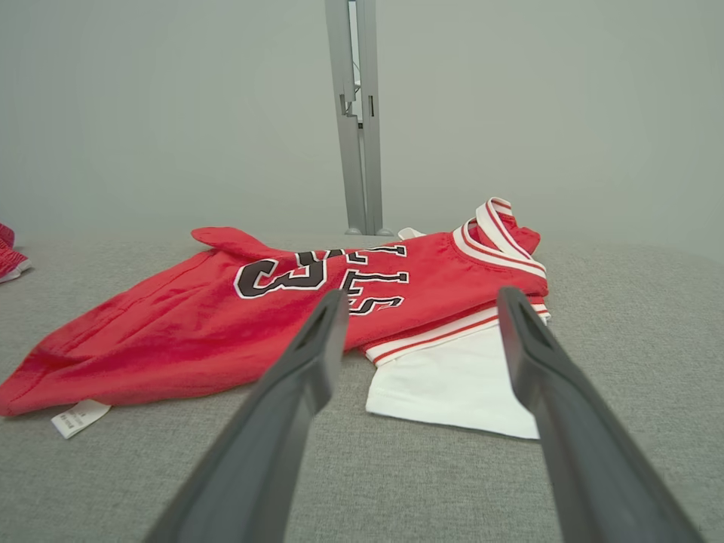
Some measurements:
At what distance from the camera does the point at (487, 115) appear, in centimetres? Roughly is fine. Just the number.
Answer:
63
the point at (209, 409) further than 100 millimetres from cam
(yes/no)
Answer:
Yes.
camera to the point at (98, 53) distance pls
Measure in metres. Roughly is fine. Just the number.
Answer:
0.72
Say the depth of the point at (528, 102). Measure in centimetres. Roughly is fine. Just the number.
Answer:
60
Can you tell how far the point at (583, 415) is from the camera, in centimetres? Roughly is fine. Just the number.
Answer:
6
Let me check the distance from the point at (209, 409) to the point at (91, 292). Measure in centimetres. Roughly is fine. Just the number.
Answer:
22
